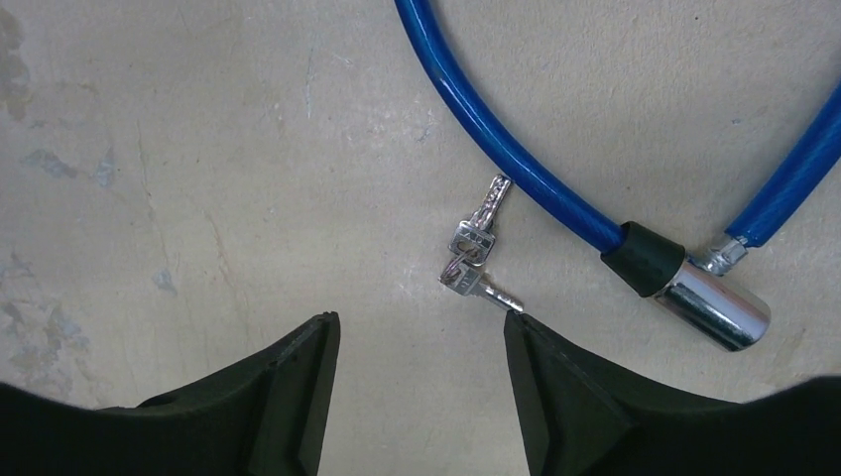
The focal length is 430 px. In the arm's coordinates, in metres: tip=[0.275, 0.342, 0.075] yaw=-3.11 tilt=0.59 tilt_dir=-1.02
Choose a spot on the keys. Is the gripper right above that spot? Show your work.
Keys: pixel (477, 249)
Where the gripper would land: (461, 266)
Error right in the picture ≈ 0.007 m
Error up in the picture ≈ 0.008 m
Picture right, in the arm's axes = (cos(yaw), sin(yaw)) = (cos(-3.11), sin(-3.11)) = (-1.000, -0.032)
Picture up, in the arm's axes = (-sin(yaw), cos(yaw)) = (0.032, -1.000)
Move = error right × picture right + error up × picture up = 0.007 × (-1.000, -0.032) + 0.008 × (0.032, -1.000) = (-0.007, -0.008) m
Goal = tip + move = (0.275, 0.342) + (-0.007, -0.008) = (0.268, 0.334) m
Length of the move = √((-0.007)² + (-0.008)²) = 0.011 m
Lined up (within 0.02 m)? 0.011 < 0.02, so yes
